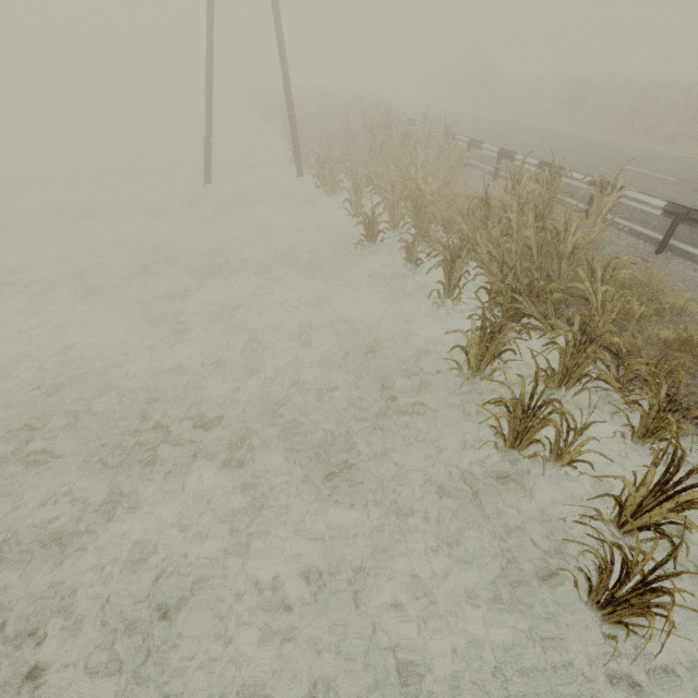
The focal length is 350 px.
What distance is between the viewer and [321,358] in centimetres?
664

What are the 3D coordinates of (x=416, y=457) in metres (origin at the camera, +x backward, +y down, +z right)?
(-4.94, 1.54, 0.95)

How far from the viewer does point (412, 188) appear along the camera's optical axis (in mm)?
9367

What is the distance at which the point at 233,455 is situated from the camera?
16.7ft

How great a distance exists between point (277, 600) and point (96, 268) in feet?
33.4

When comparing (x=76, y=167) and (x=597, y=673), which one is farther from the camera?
(x=76, y=167)

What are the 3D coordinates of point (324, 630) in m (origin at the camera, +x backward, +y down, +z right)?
(-3.50, 2.83, -0.25)

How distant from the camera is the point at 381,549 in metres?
4.05

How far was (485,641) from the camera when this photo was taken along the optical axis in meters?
3.38

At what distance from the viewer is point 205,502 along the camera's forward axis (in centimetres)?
458

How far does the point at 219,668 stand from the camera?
10.9 feet

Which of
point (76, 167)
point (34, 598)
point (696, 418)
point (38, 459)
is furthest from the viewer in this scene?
point (76, 167)

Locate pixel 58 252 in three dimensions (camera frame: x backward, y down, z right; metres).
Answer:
(-10.76, -2.98, -8.96)

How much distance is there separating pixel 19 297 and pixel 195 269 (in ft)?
14.1

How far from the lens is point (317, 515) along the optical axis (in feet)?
14.4

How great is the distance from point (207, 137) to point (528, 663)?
16.4 meters

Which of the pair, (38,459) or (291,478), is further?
(38,459)

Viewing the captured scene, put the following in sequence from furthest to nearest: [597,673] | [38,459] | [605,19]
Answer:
[605,19], [38,459], [597,673]

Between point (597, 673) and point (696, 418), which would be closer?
point (597, 673)

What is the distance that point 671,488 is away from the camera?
2.93 meters

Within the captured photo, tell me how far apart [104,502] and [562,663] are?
18.0ft

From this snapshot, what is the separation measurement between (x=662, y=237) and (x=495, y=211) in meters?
3.97
